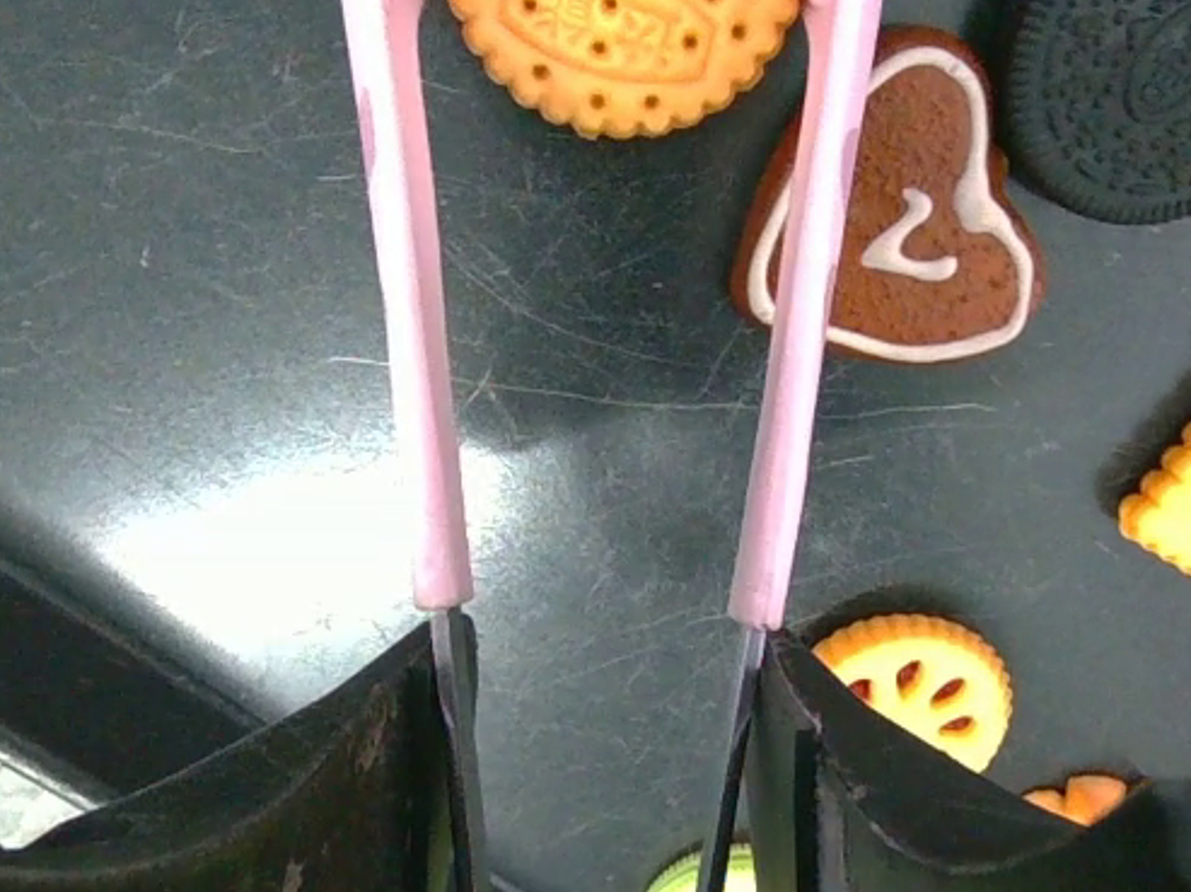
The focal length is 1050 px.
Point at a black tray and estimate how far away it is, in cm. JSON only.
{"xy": [1, 387], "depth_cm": 16.9}
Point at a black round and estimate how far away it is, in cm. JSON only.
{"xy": [1175, 25], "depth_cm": 14.0}
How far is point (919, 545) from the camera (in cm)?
19.0
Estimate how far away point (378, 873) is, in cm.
10.5
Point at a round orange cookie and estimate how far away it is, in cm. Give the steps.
Pixel: (626, 25)
Endpoints: (465, 36), (781, 36)
Apparent span = 781 − 465 = 316 px
Real span ≈ 4.2 cm
Distance from the camera = focal length × real span ÷ apparent span = 1050 × 4.2 ÷ 316 = 14.0 cm
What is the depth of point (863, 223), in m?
0.154
